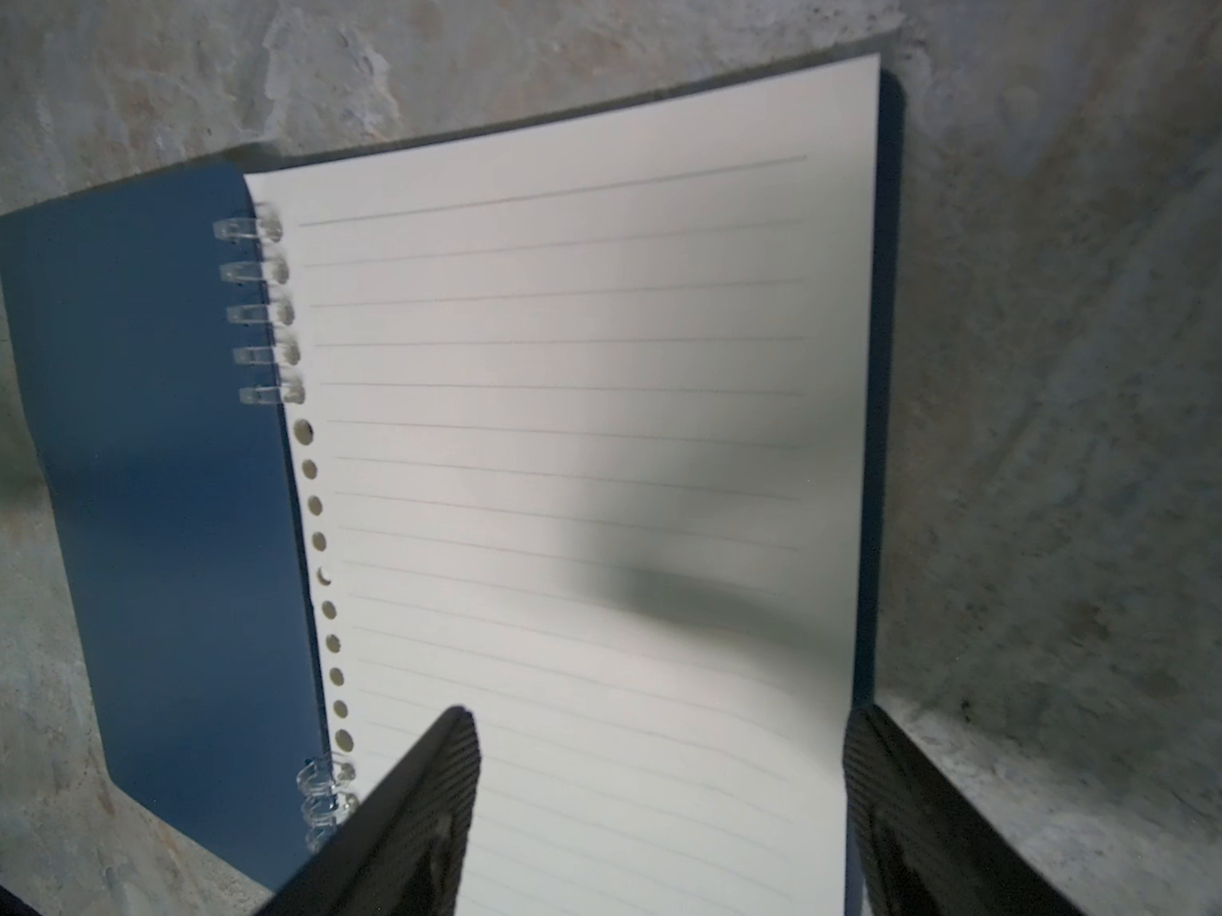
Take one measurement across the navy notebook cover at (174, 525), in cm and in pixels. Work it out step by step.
True size ~ 22.5 cm
Opposite edges: (116, 185), (232, 864)
Size in the image = sqrt((232 - 116)**2 + (864 - 185)**2) = 689 px
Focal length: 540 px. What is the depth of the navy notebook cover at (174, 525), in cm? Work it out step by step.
Depth = focal length * true size / size in the image = 540 * 22.5 / 689 = 17.6 cm
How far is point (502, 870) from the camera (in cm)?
15.1
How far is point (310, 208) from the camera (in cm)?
13.8
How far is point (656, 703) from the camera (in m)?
0.12
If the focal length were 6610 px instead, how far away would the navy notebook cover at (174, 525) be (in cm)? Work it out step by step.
Depth = focal length * true size / size in the image = 6610 * 22.5 / 689 = 215.9 cm
